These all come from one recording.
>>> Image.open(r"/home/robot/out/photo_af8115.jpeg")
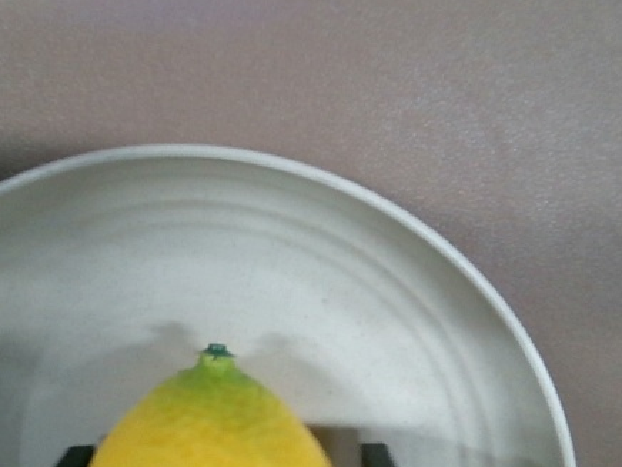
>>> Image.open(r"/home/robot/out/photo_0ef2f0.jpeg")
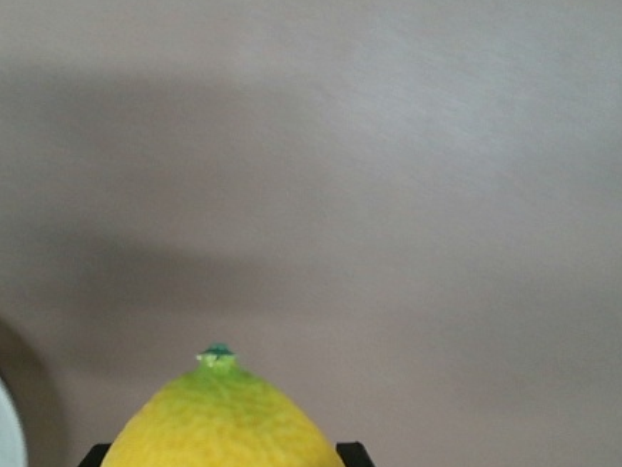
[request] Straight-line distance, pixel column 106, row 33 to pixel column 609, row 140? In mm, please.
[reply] approximately 265 mm
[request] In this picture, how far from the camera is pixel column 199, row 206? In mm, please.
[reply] approximately 295 mm
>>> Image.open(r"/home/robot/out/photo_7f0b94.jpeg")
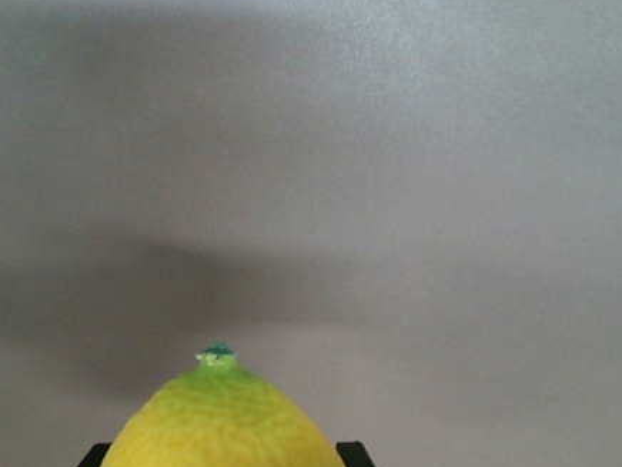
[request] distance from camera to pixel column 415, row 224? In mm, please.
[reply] approximately 242 mm
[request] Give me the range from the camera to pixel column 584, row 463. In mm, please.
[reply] approximately 292 mm
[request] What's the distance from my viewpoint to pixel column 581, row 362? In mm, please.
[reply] approximately 272 mm
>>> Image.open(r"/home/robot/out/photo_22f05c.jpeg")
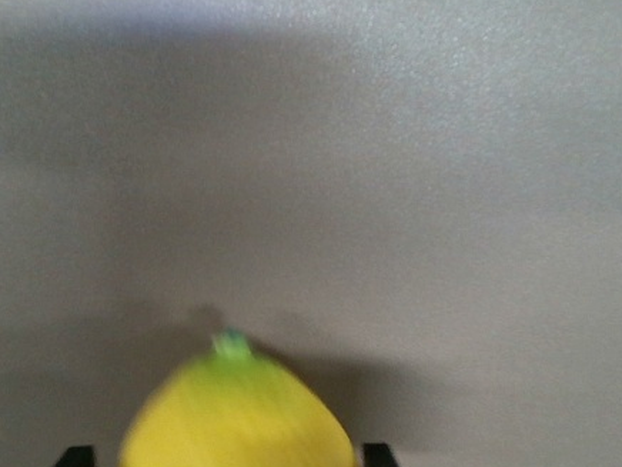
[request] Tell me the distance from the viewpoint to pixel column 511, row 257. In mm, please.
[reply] approximately 148 mm
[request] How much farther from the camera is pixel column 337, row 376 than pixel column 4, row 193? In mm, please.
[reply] approximately 21 mm
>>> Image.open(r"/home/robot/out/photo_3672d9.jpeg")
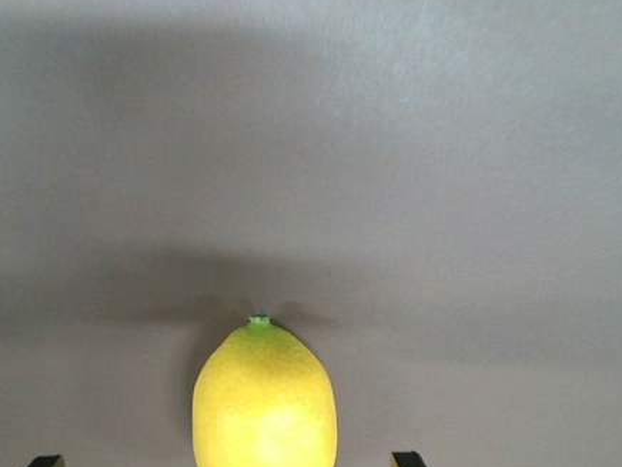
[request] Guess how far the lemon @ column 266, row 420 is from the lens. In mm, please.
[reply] approximately 197 mm
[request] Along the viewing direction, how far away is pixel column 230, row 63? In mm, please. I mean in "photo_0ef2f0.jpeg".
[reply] approximately 281 mm
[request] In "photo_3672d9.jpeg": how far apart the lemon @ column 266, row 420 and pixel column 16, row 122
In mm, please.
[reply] approximately 150 mm
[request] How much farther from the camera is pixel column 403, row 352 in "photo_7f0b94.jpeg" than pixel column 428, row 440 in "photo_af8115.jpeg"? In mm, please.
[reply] 111 mm
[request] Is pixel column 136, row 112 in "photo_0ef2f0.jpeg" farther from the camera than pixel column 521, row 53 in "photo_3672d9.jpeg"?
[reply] yes
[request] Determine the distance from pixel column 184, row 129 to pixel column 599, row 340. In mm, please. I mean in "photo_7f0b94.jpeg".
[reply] approximately 214 mm
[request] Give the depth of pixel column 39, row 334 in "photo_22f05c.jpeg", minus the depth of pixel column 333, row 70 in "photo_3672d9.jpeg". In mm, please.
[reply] -72 mm
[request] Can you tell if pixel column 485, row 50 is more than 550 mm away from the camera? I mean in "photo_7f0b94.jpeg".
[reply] no
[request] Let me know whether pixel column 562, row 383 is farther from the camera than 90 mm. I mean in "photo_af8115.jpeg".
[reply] yes
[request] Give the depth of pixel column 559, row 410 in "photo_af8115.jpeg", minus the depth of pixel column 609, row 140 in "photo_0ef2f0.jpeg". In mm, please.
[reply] -165 mm
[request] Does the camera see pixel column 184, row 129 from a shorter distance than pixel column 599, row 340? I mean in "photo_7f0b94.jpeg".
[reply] yes
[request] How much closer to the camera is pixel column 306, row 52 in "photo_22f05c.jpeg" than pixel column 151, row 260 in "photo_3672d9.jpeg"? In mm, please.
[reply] 101 mm
